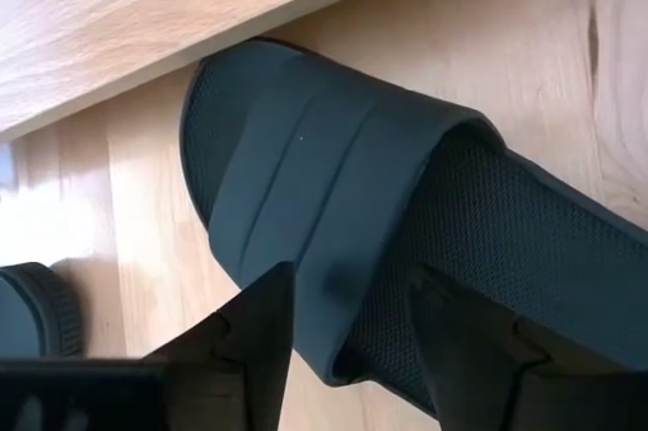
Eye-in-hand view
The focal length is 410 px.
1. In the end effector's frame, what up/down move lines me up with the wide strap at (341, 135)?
3.4 centimeters up
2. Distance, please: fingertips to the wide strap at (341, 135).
~4.6 centimeters
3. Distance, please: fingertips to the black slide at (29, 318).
~22.3 centimeters
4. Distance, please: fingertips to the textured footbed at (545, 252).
~6.7 centimeters
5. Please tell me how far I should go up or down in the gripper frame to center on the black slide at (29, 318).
8.8 centimeters down
